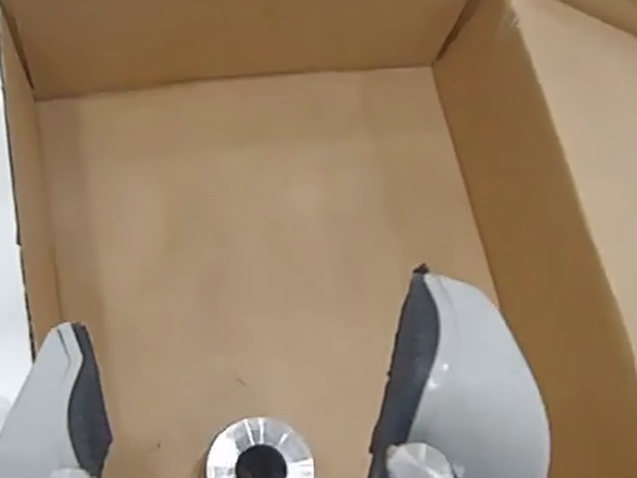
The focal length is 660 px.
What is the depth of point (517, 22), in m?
0.27
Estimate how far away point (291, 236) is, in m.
0.30
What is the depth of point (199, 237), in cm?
29.6
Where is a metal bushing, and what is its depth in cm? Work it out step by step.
Pixel: (258, 460)
Endpoints: (204, 473), (314, 473)
Span in pixels = 314 - 204 = 110 px
True span ~ 4.4 cm
Distance from the camera = focal length * true span / span in pixels = 660 * 4.4 / 110 = 26.4 cm
